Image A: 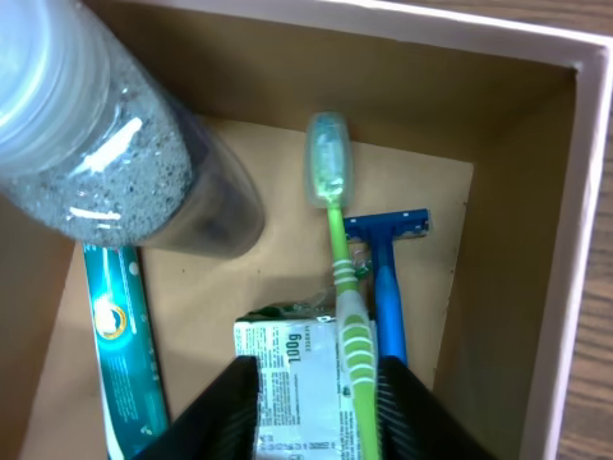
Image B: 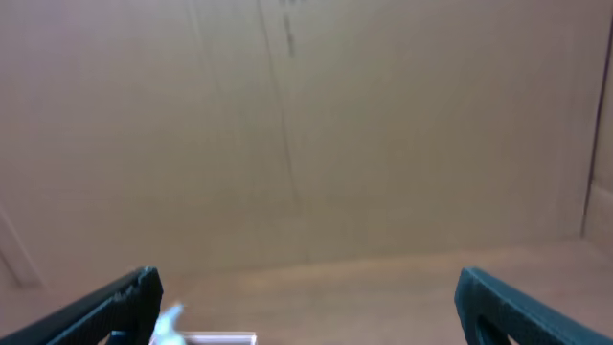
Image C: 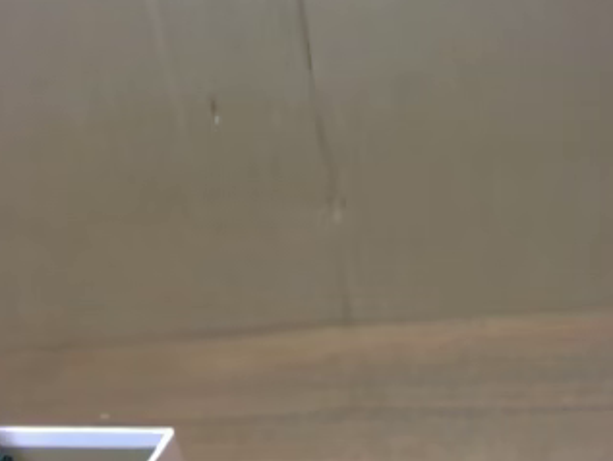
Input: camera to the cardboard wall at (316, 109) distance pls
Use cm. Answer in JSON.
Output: {"answer_cm": 59.7}
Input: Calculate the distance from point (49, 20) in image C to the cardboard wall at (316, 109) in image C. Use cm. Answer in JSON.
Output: {"answer_cm": 27.2}
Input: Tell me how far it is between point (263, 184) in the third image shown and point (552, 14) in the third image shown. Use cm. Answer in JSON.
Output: {"answer_cm": 30.0}
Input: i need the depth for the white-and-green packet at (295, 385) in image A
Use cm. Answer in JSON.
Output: {"answer_cm": 15.9}
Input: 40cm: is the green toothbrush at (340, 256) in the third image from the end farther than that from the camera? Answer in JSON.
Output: {"answer": false}
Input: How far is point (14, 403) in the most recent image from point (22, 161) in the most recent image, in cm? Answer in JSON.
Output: {"answer_cm": 25.0}
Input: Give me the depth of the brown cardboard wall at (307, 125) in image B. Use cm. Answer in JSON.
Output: {"answer_cm": 70.6}
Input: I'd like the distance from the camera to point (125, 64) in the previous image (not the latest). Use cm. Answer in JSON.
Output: {"answer_cm": 68.9}
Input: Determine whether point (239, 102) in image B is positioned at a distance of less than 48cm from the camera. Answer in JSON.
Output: {"answer": false}
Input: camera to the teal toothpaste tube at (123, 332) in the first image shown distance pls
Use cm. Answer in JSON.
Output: {"answer_cm": 18.1}
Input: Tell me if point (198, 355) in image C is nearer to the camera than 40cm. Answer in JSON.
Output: {"answer": false}
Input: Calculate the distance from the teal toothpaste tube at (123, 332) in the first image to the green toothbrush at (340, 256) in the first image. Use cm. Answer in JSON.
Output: {"answer_cm": 10.1}
